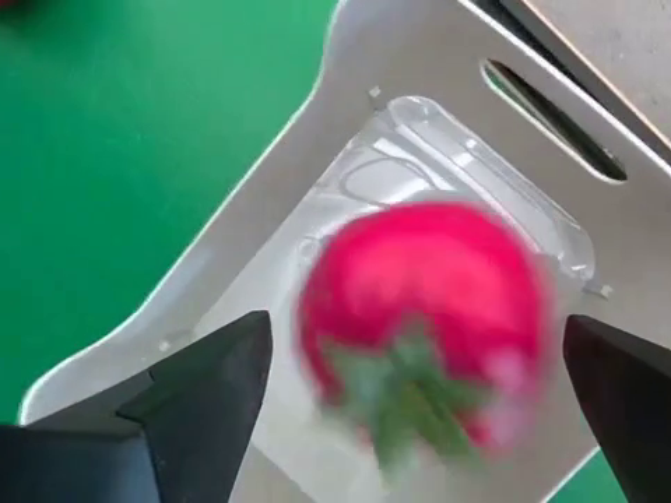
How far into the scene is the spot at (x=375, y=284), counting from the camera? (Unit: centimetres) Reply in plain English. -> Depth: 14.7 cm.
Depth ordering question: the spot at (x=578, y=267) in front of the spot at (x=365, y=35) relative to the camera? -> No.
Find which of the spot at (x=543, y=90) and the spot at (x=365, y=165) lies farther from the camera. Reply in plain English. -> The spot at (x=365, y=165) is further.
